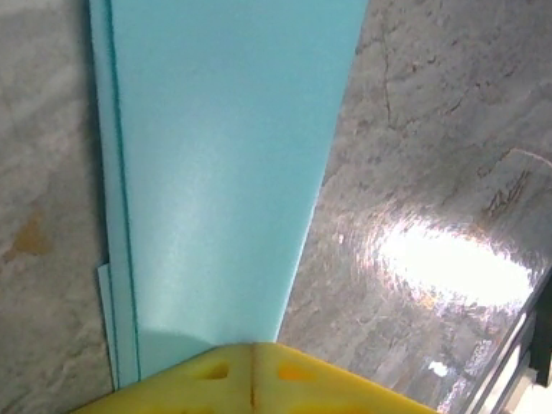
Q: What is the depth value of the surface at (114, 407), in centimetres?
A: About 7.1 cm.
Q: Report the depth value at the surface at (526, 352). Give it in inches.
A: Depth: 11.9 in.
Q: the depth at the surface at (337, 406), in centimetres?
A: Maybe 7.4 cm.
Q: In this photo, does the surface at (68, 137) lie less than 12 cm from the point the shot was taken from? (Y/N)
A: Y
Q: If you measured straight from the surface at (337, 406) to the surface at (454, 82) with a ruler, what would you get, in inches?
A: approx 3.4 in
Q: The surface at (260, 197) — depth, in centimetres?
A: Estimated at 8.5 cm.
